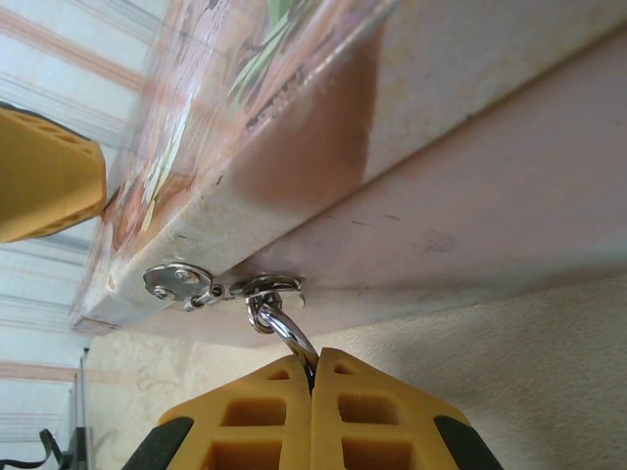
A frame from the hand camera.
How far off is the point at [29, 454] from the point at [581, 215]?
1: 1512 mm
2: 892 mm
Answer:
2
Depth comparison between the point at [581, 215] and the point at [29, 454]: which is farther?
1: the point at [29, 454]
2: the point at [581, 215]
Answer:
1
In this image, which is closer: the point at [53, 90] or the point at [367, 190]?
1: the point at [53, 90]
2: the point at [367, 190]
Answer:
2
